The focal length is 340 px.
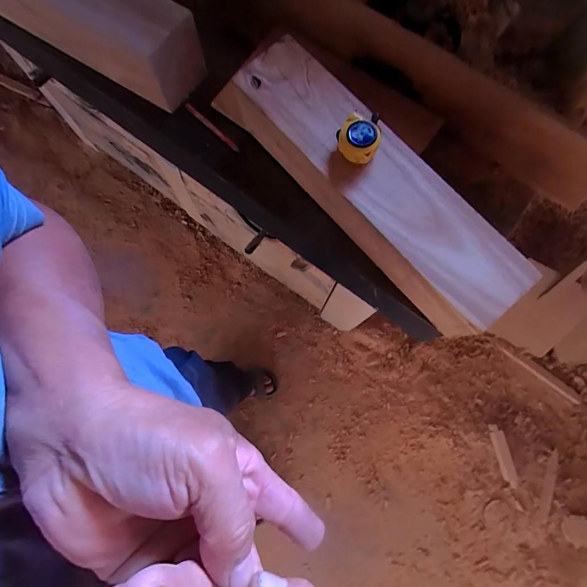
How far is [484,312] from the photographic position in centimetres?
44.5

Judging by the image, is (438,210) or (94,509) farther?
(438,210)

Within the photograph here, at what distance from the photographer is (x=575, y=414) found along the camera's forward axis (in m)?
1.257

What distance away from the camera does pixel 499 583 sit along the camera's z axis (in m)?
1.139

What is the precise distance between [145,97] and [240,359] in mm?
926

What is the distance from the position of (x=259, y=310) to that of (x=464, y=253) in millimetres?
998

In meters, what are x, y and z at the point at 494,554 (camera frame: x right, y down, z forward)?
(0.692, 0.899, 1.157)

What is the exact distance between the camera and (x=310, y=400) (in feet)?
4.202

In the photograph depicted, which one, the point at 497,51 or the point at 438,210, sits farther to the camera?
the point at 497,51

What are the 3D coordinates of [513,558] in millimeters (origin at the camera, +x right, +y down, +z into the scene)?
(757, 912, 1156)

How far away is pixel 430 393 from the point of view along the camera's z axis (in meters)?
1.290

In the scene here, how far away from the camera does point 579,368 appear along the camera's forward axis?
1.306 m

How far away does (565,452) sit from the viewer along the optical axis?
1225 millimetres

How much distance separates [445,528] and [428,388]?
1.550 ft

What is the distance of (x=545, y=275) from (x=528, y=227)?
314 millimetres

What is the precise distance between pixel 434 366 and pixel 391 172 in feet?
3.451

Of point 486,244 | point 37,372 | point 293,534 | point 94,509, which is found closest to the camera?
point 94,509

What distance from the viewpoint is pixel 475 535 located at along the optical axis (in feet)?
3.860

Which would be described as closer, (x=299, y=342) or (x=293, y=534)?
(x=293, y=534)

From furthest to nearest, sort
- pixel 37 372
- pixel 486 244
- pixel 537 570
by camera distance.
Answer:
pixel 537 570
pixel 486 244
pixel 37 372

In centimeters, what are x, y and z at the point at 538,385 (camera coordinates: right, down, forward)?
(94.0, 35.3, 129.2)

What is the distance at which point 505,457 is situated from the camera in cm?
123.1

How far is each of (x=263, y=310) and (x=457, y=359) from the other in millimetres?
798
